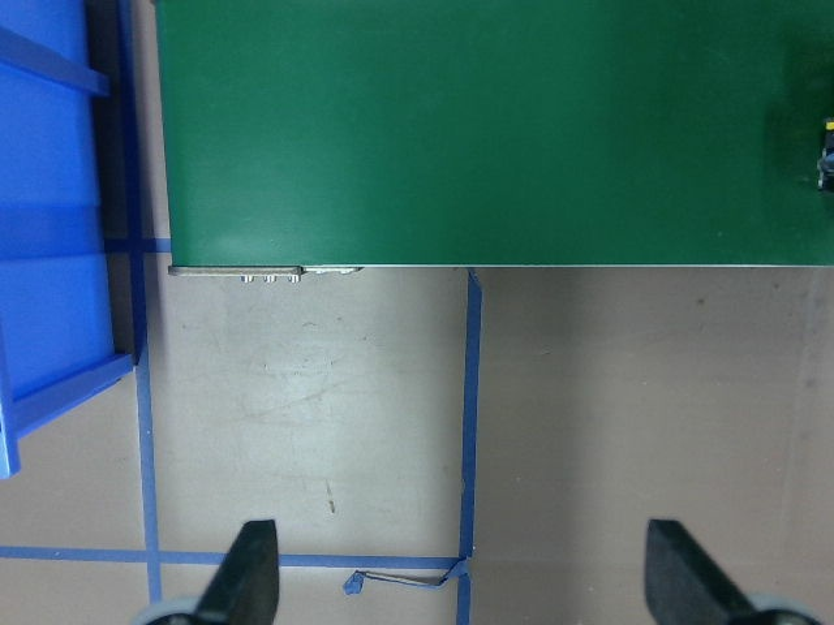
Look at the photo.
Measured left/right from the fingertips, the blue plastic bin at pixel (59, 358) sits 0.233 meters to the left.
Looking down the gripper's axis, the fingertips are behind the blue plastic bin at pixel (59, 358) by 0.206 meters.
